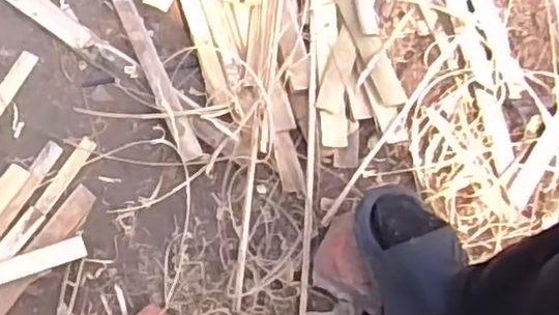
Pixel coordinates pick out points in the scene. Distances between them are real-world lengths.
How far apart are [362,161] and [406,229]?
0.508 feet

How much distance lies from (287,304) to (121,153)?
286 millimetres

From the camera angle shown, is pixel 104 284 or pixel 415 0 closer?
pixel 104 284

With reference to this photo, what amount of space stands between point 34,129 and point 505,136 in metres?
0.624

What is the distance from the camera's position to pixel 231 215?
838 millimetres

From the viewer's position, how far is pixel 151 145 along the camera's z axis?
0.851 m

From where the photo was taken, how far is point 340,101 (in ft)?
2.882

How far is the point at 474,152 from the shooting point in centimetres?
89.5

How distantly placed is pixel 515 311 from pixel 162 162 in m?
0.443

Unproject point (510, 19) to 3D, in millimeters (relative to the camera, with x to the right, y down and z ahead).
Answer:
(329, -204, 988)

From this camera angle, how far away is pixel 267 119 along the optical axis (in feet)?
2.727

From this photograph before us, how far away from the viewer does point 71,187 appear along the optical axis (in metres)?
0.829

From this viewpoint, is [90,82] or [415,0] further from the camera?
[415,0]

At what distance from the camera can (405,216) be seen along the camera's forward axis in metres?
0.756

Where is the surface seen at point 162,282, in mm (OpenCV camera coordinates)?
(-150, 156, 817)

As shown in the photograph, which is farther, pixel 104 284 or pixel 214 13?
pixel 214 13

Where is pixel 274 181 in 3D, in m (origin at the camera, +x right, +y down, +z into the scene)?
(-0.009, 0.031, 0.865)

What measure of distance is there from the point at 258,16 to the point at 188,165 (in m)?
0.230

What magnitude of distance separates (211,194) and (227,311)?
0.146 meters

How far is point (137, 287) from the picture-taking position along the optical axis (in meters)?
0.812

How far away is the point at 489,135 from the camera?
89.9cm
